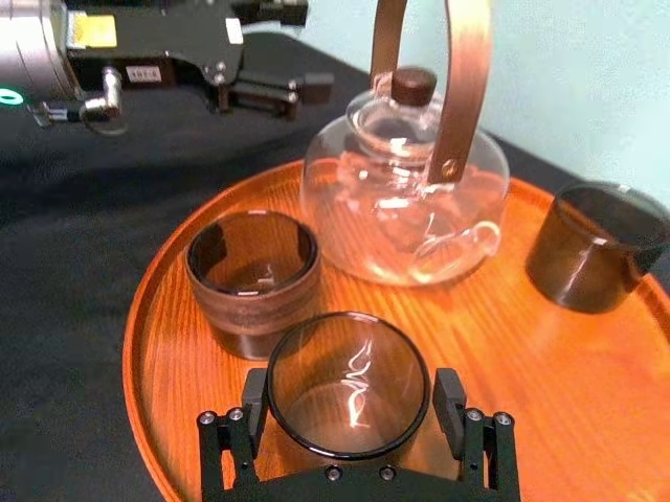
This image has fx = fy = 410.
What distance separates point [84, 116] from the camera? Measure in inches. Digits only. 9.0
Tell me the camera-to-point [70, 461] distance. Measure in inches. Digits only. 7.8
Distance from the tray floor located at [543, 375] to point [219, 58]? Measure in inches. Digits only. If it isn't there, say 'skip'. 10.3
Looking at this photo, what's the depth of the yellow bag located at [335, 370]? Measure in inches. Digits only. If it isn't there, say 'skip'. skip
